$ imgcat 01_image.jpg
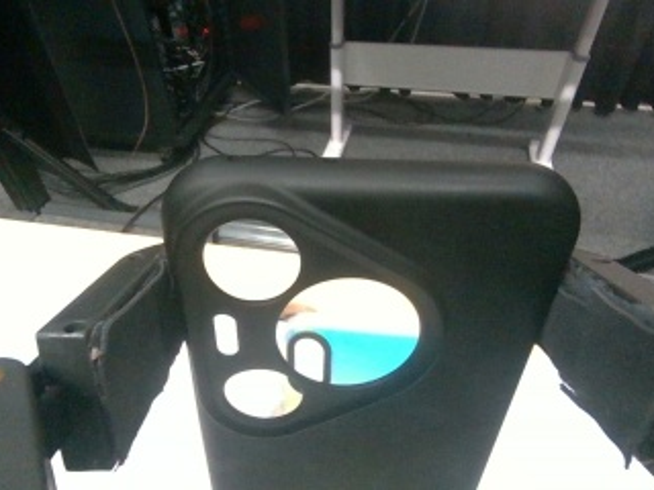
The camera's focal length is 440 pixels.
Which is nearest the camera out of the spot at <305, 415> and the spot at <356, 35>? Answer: The spot at <305, 415>
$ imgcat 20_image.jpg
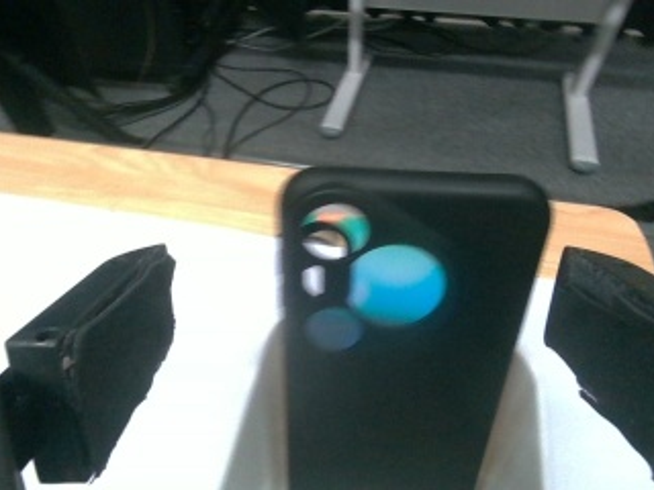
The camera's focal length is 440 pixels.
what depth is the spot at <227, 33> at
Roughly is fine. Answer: Approx. 1760 millimetres
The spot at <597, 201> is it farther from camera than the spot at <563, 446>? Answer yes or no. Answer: Yes
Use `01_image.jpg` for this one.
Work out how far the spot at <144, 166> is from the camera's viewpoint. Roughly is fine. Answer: Approx. 1572 millimetres
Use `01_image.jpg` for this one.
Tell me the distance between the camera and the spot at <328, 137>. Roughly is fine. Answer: Approx. 1759 millimetres
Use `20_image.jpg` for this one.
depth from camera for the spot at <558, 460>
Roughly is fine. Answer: Approx. 223 millimetres
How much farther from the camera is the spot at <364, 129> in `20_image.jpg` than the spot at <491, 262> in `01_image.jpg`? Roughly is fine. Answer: 1340 millimetres
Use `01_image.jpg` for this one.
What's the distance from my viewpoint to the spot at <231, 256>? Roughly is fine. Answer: Approx. 441 millimetres
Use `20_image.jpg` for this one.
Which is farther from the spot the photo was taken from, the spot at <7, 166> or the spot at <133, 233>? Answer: The spot at <7, 166>
